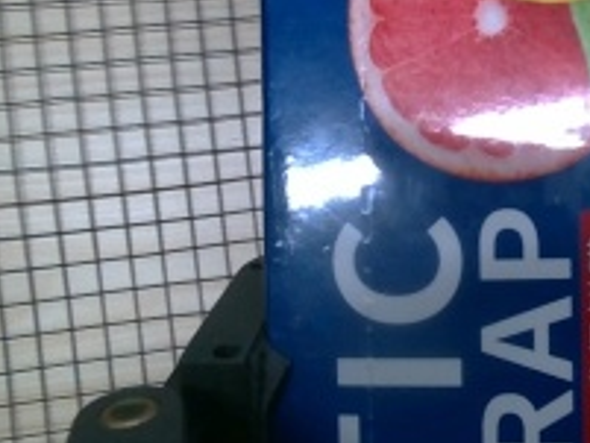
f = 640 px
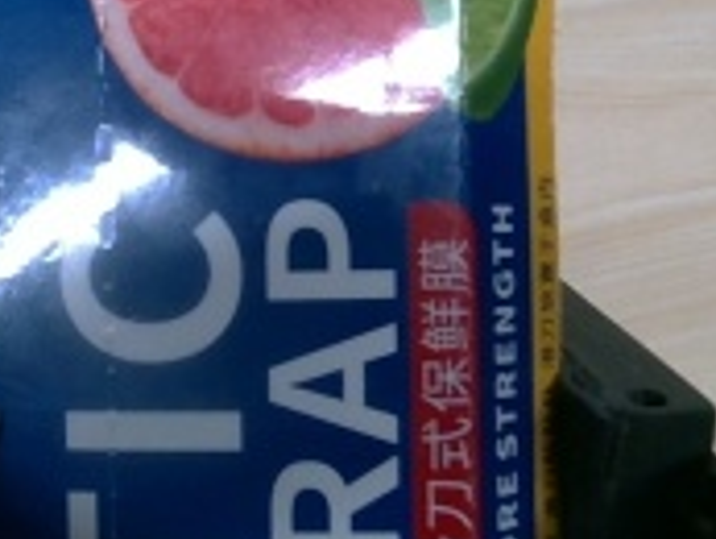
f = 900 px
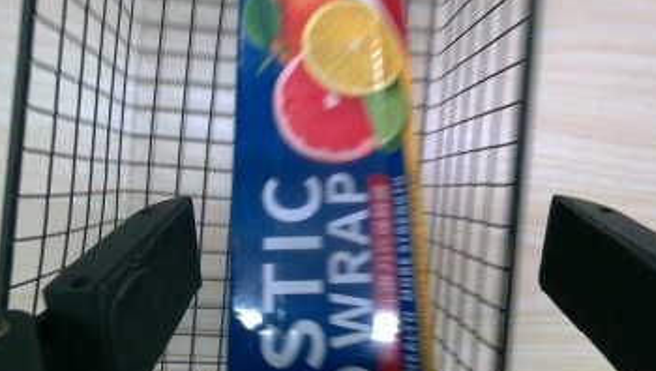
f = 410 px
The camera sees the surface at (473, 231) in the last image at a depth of 205 mm.
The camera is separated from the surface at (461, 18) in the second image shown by 68 mm.
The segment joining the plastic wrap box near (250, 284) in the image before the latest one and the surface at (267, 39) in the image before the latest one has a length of 18 mm.
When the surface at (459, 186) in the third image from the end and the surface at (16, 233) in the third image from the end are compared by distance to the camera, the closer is the surface at (459, 186) in the third image from the end.
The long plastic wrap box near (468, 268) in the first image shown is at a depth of 63 mm.
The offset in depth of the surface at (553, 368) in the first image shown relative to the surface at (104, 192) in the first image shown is -210 mm.
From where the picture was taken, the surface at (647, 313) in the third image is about 68 mm away.
